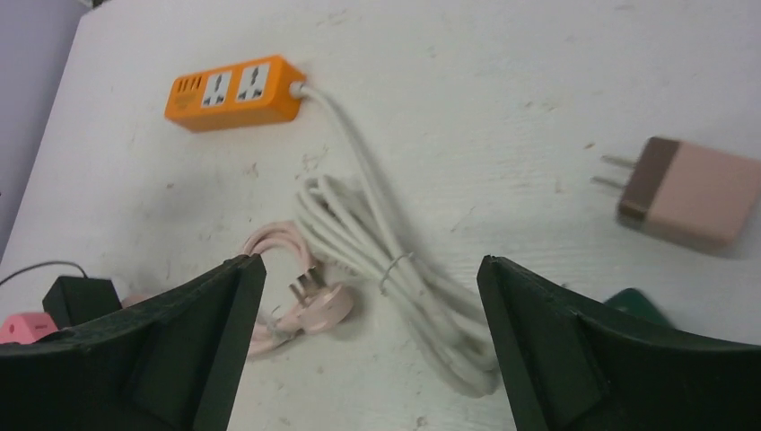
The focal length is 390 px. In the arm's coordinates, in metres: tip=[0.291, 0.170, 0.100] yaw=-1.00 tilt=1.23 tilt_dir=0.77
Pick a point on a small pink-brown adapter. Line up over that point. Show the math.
Small pink-brown adapter: pixel (693, 186)
Spot straight below the gripper: (450, 288)
Gap right in the image ≈ 0.119 m
Gap up in the image ≈ 0.035 m
Image right, in the arm's axes = (cos(yaw), sin(yaw)) = (cos(-1.00), sin(-1.00)) = (0.540, -0.841)
Image up, in the arm's axes = (-sin(yaw), cos(yaw)) = (0.841, 0.540)
Move = gap right · image right + gap up · image up = 0.119 · (0.540, -0.841) + 0.035 · (0.841, 0.540) = (0.094, -0.081) m
New position = tip + move = (0.291, 0.170) + (0.094, -0.081) = (0.385, 0.089) m
Distance to move = √(0.094² + (-0.081)²) = 0.124 m
Lined up already (within 0.02 m)? 0.124 ≥ 0.02, so no
